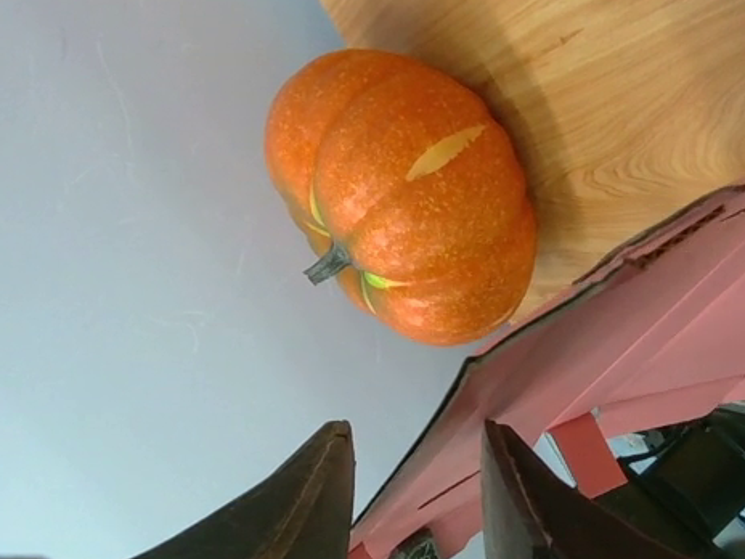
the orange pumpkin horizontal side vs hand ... left
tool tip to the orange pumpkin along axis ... 272 mm
